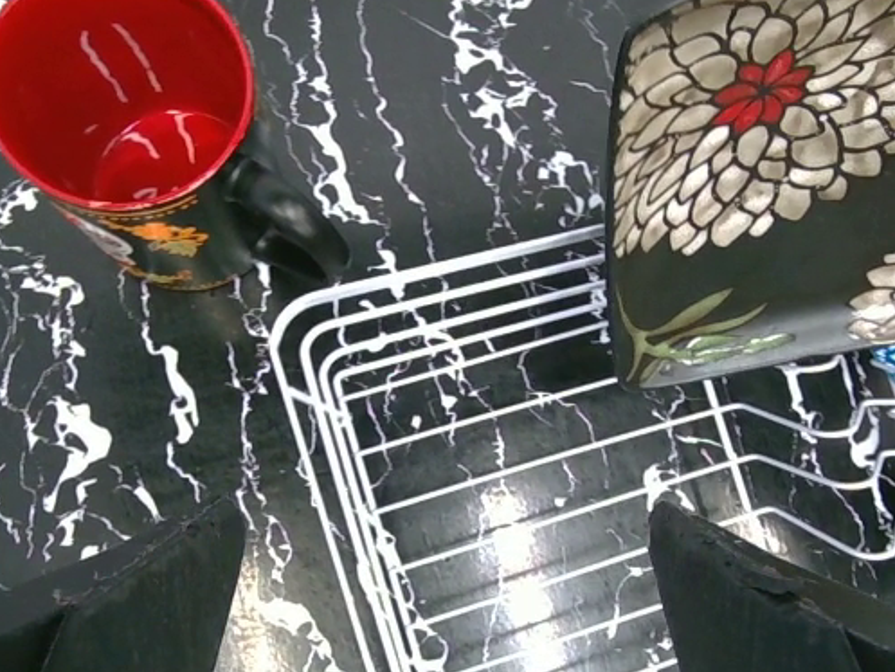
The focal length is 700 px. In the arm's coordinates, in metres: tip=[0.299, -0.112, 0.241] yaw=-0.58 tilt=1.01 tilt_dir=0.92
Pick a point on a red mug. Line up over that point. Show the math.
Red mug: at (117, 90)
Spot straight below the gripper: (398, 520)
Offset right in the image ~ -0.143 m
Offset up in the image ~ 0.203 m
Image right, in the arm's axes = (cos(yaw), sin(yaw)) = (cos(-0.58), sin(-0.58)) = (0.836, -0.548)
Image up, in the arm's axes = (-sin(yaw), cos(yaw)) = (0.548, 0.836)
Move = offset right * image right + offset up * image up = -0.143 * (0.836, -0.548) + 0.203 * (0.548, 0.836) = (-0.008, 0.248) m
New position = tip + move = (0.299, -0.112) + (-0.008, 0.248) = (0.291, 0.136) m
Length of the move = sqrt((-0.008)**2 + 0.248**2) = 0.248 m
Already lined up (within 0.02 m)? 0.248 >= 0.02, so no
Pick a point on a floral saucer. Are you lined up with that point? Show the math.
Floral saucer: at (822, 154)
Spot straight below the gripper: (398, 520)
Offset right in the image ~ 0.130 m
Offset up in the image ~ 0.123 m
Image right, in the arm's axes = (cos(yaw), sin(yaw)) = (cos(-0.58), sin(-0.58)) = (0.836, -0.548)
Image up, in the arm's axes = (-sin(yaw), cos(yaw)) = (0.548, 0.836)
Move = offset right * image right + offset up * image up = 0.130 * (0.836, -0.548) + 0.123 * (0.548, 0.836) = (0.176, 0.032) m
New position = tip + move = (0.299, -0.112) + (0.176, 0.032) = (0.475, -0.080) m
Length of the move = sqrt(0.176**2 + 0.032**2) = 0.179 m
Lined up (within 0.02 m)? 0.179 >= 0.02, so no
